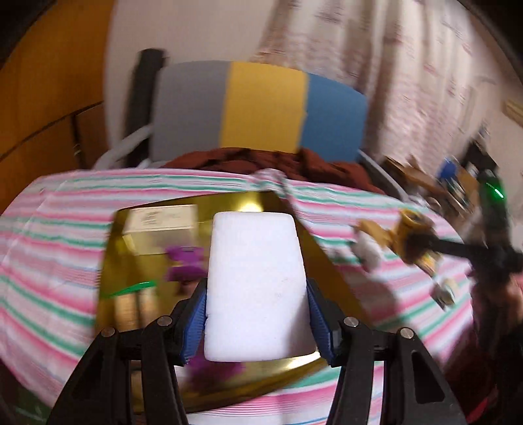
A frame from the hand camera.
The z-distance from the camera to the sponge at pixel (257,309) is 4.0 inches.
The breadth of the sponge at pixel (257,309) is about 2.2 inches.
